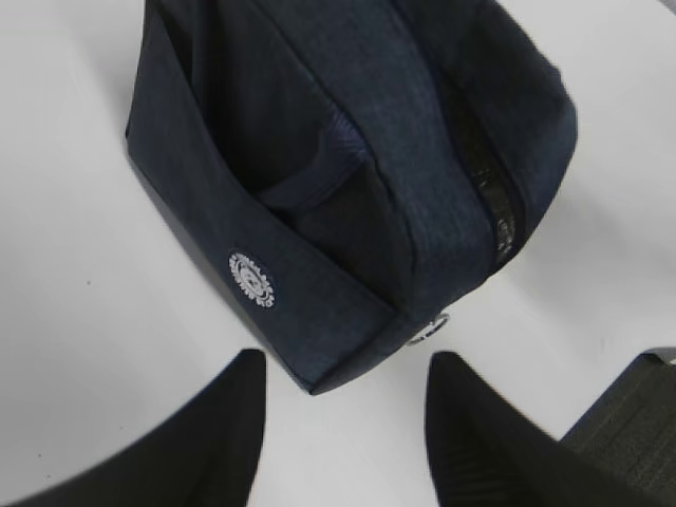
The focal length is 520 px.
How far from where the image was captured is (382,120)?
180 mm

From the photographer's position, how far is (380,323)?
225 mm

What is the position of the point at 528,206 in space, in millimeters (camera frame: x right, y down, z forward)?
(82, -13, 224)

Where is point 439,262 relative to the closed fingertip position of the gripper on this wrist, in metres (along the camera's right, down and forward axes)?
(0.035, -0.026, 0.071)

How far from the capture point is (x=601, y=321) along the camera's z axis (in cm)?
39.5

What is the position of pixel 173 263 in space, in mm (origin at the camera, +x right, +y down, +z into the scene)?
(-104, 17, 331)

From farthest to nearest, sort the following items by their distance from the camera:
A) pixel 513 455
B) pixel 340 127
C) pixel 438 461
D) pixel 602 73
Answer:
pixel 602 73
pixel 340 127
pixel 438 461
pixel 513 455

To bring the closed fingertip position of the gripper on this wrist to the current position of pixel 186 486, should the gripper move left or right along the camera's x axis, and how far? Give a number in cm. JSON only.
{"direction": "left", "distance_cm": 2.2}

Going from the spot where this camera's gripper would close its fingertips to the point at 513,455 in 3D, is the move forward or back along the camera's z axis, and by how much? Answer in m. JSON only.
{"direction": "back", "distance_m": 0.044}

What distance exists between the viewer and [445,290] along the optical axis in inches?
8.04

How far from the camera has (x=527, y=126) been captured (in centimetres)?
22.7

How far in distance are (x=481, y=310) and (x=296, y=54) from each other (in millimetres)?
248

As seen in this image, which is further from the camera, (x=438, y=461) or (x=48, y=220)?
(x=48, y=220)

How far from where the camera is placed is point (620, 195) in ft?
1.52

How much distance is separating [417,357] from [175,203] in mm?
184

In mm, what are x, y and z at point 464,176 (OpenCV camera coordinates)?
(49, -23, 201)

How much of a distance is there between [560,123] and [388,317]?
4.49 inches

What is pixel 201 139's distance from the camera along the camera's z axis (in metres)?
0.26

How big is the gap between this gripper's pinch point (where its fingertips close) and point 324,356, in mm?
153

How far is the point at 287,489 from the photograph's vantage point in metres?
0.29

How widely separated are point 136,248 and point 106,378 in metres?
0.08

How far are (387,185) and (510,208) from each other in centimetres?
7.1

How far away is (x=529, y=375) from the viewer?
35.9cm

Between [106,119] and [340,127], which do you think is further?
[106,119]

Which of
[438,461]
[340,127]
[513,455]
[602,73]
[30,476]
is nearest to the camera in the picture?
[513,455]

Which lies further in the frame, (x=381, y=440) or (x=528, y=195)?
(x=381, y=440)

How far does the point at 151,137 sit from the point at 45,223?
0.09m
